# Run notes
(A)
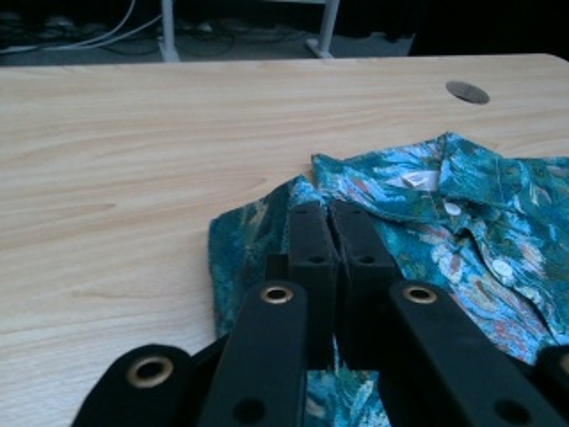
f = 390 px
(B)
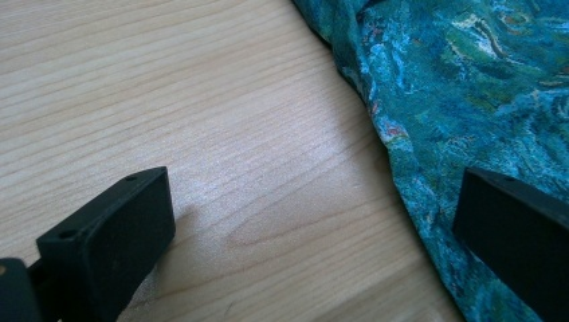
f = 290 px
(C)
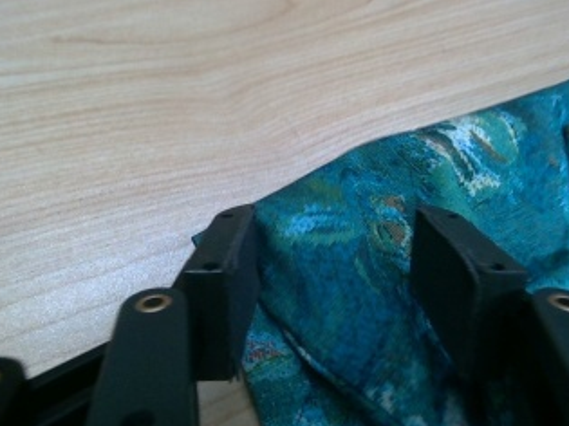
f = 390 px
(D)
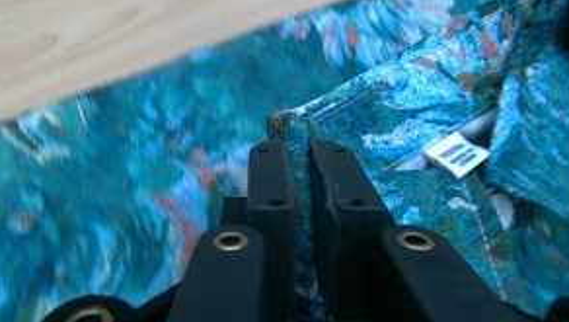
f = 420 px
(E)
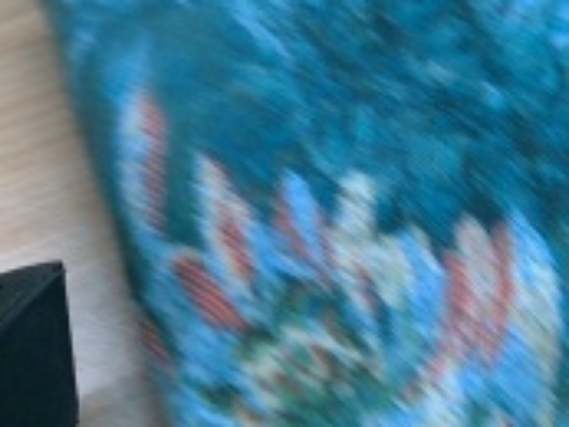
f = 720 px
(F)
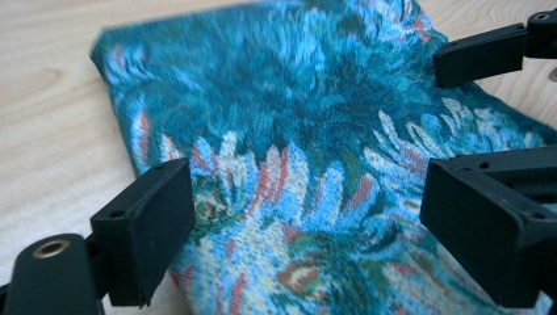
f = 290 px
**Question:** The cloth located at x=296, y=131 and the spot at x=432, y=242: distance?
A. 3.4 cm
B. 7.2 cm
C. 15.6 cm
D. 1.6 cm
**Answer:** B

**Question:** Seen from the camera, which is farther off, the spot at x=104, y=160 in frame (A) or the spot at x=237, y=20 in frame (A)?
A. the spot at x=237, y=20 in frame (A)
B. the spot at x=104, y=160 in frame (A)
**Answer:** A

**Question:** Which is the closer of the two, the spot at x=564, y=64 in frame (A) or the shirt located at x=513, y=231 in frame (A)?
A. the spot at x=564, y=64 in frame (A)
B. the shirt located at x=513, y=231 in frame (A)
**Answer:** B

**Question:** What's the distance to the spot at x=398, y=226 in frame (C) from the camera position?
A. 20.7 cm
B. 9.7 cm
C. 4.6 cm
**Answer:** B

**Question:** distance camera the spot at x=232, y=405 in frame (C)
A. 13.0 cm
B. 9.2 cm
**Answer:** B

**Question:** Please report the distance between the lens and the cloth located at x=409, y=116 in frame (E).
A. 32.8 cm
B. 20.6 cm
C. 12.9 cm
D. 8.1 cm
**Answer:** C

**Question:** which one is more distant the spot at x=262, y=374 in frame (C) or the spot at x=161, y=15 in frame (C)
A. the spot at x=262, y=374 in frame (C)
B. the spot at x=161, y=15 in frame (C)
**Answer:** B

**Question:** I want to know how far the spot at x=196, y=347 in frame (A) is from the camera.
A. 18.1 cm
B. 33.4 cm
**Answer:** A

